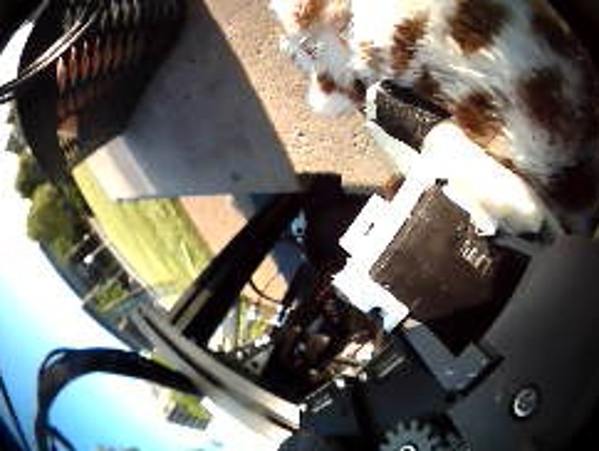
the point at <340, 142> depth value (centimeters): 13.0
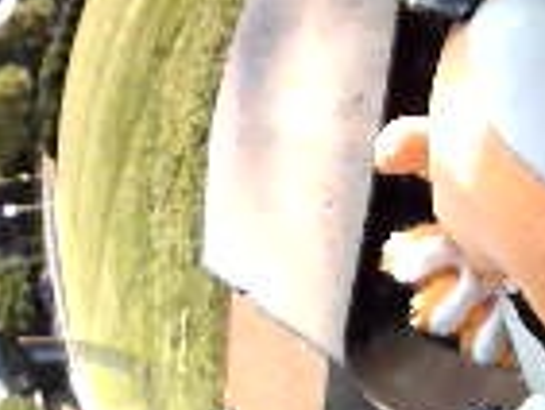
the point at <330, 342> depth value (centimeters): 36.8
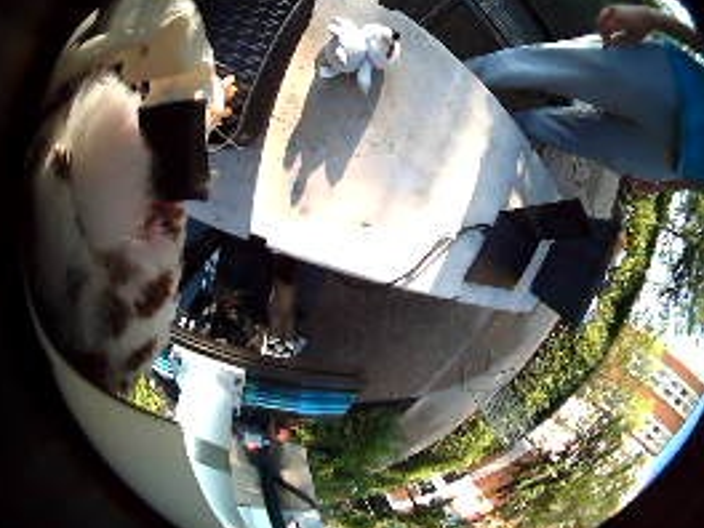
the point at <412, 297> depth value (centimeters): 124.0
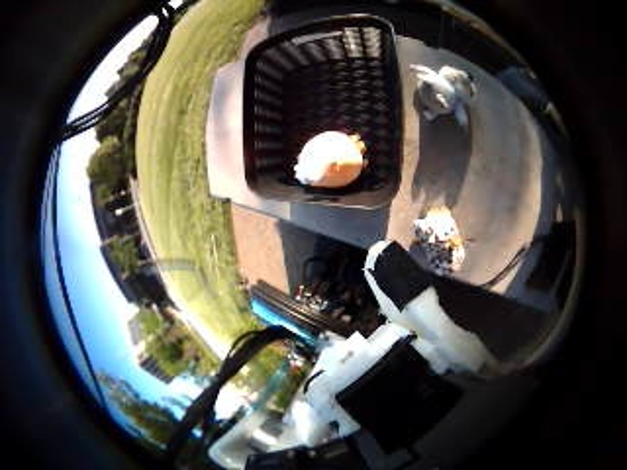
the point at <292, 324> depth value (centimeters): 36.9
